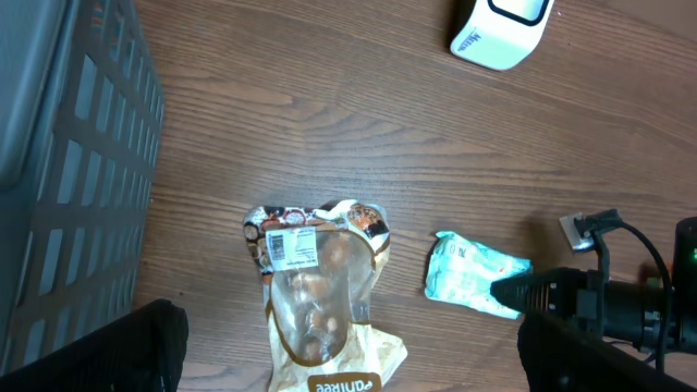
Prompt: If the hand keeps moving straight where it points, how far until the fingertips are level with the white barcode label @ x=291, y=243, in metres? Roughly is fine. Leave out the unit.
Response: 0.22

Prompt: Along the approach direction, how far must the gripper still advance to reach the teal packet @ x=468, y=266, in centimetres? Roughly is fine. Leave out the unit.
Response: 25

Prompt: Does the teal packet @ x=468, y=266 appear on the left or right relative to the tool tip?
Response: right

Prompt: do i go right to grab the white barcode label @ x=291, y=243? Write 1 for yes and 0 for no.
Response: 0

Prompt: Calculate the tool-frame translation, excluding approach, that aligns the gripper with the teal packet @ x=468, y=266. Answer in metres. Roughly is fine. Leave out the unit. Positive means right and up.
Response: (0.13, -0.17)

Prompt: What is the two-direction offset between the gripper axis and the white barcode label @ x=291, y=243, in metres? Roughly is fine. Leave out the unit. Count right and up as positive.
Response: (-0.06, -0.12)

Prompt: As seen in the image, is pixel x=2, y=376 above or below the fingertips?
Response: below

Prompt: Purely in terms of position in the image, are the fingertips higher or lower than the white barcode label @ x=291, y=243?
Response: lower

